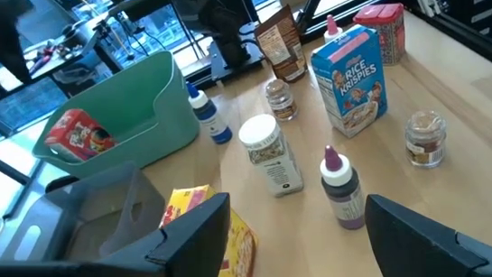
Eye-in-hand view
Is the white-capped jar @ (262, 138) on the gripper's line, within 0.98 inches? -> no
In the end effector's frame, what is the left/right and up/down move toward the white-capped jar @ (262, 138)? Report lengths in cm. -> left by 1.9 centimeters, down by 3.5 centimeters
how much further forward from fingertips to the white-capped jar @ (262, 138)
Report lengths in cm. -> 20.8 centimeters
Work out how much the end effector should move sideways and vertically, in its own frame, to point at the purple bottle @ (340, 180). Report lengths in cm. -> right by 5.4 centimeters, down by 5.7 centimeters
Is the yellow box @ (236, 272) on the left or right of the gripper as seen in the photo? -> left
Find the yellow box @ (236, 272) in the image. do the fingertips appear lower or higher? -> higher
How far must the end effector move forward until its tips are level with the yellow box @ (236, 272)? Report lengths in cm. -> 14.5 centimeters
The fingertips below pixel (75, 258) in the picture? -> no
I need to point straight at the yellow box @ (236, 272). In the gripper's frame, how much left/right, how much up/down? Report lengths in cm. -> left by 4.5 centimeters, down by 16.1 centimeters
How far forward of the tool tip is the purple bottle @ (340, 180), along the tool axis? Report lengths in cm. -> 14.7 centimeters
